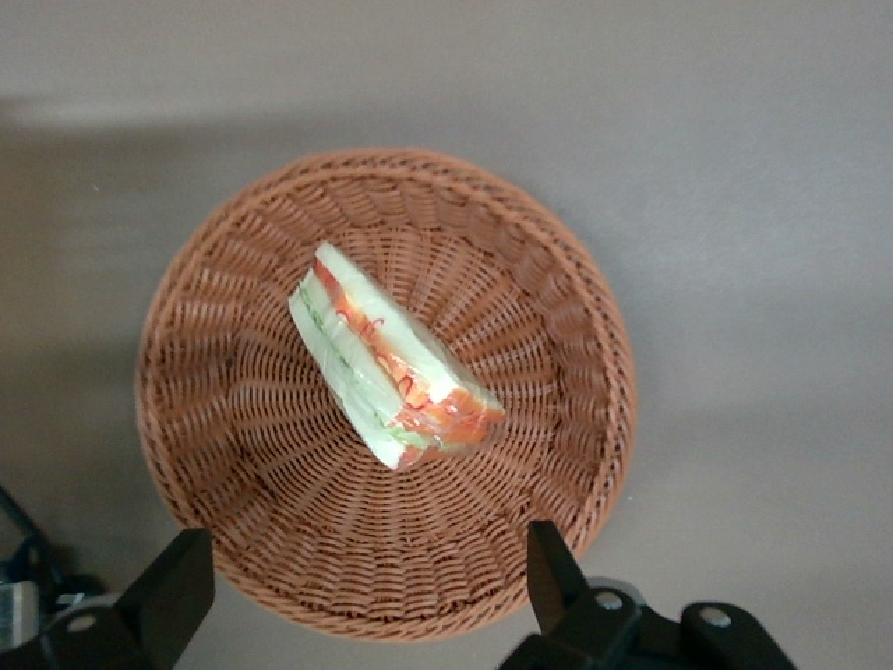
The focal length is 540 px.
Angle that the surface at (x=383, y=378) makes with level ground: 42°
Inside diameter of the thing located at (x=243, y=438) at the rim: 27 cm
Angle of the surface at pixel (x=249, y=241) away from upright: 28°
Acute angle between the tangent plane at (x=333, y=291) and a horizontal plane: 49°
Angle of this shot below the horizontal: 83°
